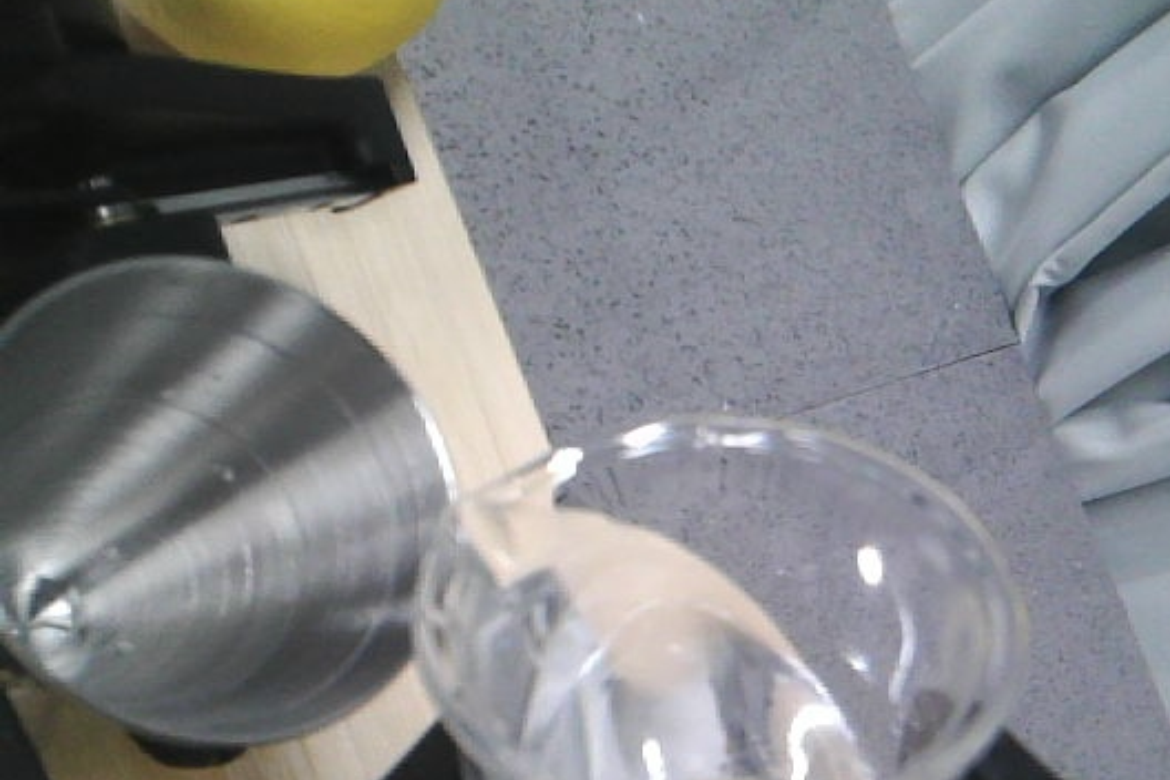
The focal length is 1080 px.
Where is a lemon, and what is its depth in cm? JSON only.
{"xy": [293, 23], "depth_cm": 20.9}
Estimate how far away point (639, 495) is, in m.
0.116
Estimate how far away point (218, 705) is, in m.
0.105
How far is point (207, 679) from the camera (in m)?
0.112
